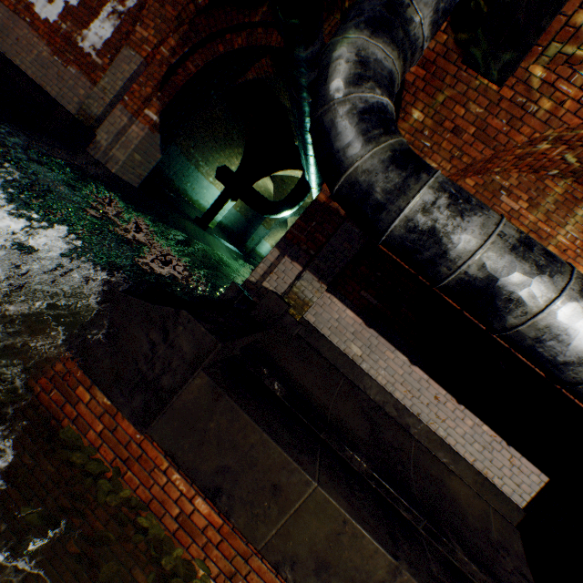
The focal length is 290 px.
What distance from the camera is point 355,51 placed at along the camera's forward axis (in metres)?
1.96

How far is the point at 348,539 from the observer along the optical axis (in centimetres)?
213

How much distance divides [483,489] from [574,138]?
4.61 meters

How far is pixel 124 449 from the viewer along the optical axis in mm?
2480

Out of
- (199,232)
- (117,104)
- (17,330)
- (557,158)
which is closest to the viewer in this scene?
(17,330)

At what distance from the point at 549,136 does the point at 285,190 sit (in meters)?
12.0

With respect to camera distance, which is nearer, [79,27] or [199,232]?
[79,27]

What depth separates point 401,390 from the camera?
432 centimetres

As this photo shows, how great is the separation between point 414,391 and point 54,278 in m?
4.56

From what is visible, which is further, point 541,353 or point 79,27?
point 79,27

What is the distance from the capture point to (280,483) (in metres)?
2.22

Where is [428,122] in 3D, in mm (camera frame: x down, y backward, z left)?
(-2267, -3910, -1839)

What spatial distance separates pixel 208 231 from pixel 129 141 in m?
5.26

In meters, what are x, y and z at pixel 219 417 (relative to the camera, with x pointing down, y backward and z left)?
(1.00, -2.32, 0.58)

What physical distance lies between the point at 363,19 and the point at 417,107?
7.74ft

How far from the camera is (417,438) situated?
416 cm

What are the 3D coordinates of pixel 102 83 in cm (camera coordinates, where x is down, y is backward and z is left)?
(-369, -516, 335)

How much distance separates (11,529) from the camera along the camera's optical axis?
101 inches

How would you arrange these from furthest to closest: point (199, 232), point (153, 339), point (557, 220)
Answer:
point (199, 232), point (557, 220), point (153, 339)

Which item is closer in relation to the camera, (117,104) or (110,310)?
(110,310)

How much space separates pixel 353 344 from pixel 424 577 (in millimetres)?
2646

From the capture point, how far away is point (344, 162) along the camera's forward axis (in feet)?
6.48

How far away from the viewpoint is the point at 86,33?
5.50 metres
